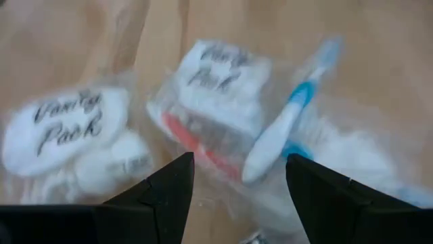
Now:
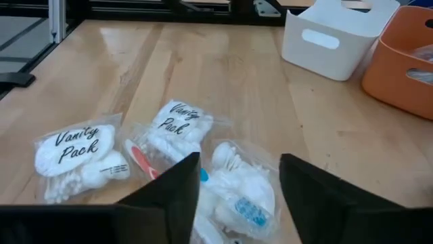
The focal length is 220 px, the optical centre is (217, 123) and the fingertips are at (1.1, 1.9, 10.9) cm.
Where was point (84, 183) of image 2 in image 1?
[82, 187]
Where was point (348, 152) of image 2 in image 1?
out of view
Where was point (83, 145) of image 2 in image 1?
[78, 123]
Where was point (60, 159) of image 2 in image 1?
[41, 148]
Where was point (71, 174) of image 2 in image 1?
[59, 173]
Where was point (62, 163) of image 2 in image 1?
[44, 154]
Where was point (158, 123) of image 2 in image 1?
[186, 79]
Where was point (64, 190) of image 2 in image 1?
[49, 199]
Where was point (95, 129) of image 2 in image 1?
[96, 96]
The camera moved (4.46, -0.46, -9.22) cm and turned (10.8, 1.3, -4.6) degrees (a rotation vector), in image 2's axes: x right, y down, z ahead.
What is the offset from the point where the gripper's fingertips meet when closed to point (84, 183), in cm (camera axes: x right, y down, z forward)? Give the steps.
Same point in image 1: (82, 187)
Lens distortion: small
With the camera's turn undone = (82, 187) rotated by (-10.8, -1.3, 4.6) degrees = (58, 224)
Disparity in y = 224 - 183 = 41 px
Pixels from centre = 224 - 123 = 101 px
Depth = (focal length * move down - pixels from centre * move ahead) / disparity = (220 * (-0.46) - 101 * (-9.22)) / 41 = (-101.2 - (-931.22)) / 41 = 830.02 / 41 = 20.2 cm
Right of the camera = (x - centre x) * depth / focal length = (84 - 217) * 20.2 / 220 = -12.2 cm
Down from the camera = (y - centre y) * depth / focal length = (183 - 123) * 20.2 / 220 = 5.5 cm
Offset = (right, down, depth) - fingertips = (-12.2, 5.5, 20.2) - (1.1, 1.9, 10.9) = (-13.3, 3.6, 9.3) cm
Is that point where the fingertips would close? no
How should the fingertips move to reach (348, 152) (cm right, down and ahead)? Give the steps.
Same point in image 1: out of view, so can't triangulate
Depth: about 26.1 cm
Right of the camera: about 15.7 cm
Down from the camera: about 3.6 cm
Offset = (right, down, depth) - fingertips = (15.7, 3.6, 26.1) - (1.1, 1.9, 10.9) = (14.6, 1.7, 15.2) cm
Is that point where the fingertips would close? no
